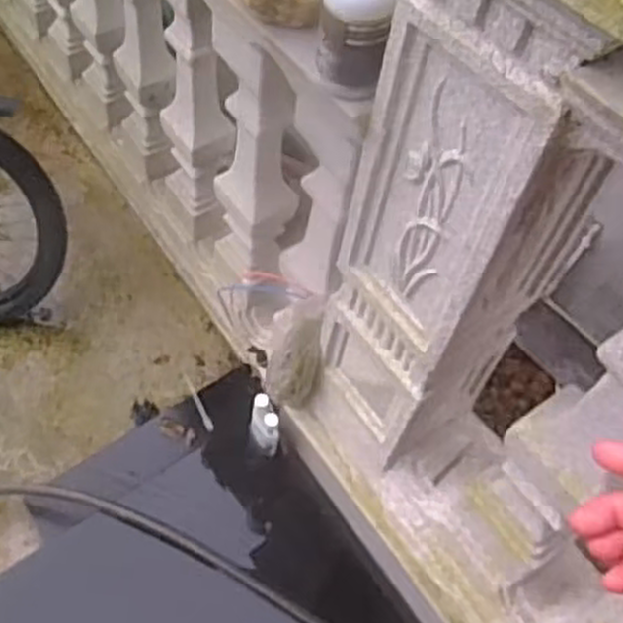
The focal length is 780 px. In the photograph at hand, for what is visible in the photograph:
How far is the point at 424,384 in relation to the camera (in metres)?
1.077

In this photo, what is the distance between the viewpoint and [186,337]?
1.692 m

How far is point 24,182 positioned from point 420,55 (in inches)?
37.51

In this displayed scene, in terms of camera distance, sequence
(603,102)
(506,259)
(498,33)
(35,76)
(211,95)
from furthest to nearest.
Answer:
(35,76)
(211,95)
(506,259)
(498,33)
(603,102)

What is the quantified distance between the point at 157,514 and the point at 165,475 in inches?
3.77

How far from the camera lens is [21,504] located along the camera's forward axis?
4.843ft

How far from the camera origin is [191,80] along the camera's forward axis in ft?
4.435

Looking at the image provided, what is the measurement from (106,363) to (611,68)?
1.266m

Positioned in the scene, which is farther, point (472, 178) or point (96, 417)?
point (96, 417)

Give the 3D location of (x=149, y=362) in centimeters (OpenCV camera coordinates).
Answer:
(-34.4, 10.4, 165.2)

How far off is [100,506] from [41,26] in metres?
1.224

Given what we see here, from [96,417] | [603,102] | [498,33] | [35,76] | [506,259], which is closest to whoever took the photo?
[603,102]

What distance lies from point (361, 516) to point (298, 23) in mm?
842

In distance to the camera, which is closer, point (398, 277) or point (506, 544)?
point (398, 277)

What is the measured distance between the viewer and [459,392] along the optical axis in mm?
1284

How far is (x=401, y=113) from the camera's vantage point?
79.4cm

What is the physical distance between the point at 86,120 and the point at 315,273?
3.004 feet

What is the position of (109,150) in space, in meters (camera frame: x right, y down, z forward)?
(-0.498, -0.392, 1.838)

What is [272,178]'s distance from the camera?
134.1 centimetres

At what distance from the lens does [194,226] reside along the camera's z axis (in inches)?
66.08

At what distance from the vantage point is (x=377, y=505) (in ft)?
4.453

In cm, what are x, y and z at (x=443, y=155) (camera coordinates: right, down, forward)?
(12.9, -15.7, 78.8)
